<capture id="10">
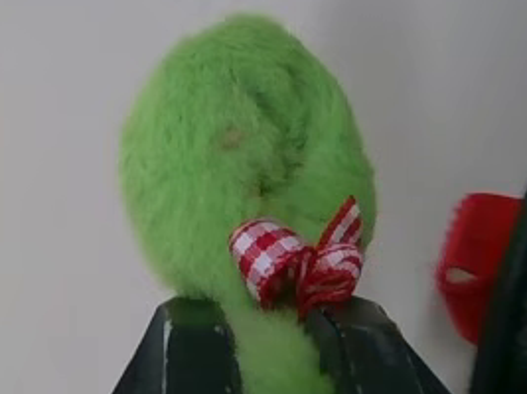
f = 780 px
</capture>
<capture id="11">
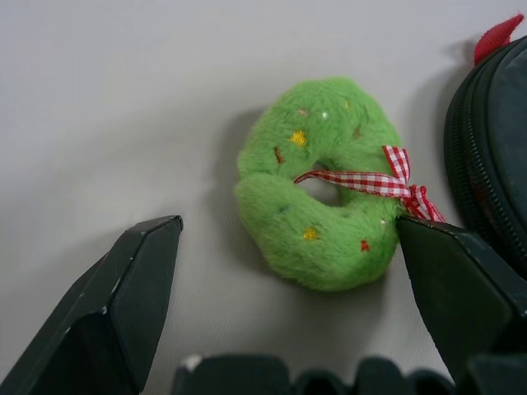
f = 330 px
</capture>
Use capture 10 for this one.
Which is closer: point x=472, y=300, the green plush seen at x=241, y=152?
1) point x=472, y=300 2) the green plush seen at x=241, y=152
2) the green plush seen at x=241, y=152
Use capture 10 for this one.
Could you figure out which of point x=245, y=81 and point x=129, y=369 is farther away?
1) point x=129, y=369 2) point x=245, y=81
2) point x=245, y=81
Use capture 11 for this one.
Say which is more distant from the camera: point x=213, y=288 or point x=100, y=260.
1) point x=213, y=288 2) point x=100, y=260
1) point x=213, y=288
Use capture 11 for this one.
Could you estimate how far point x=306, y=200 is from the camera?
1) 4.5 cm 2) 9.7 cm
2) 9.7 cm
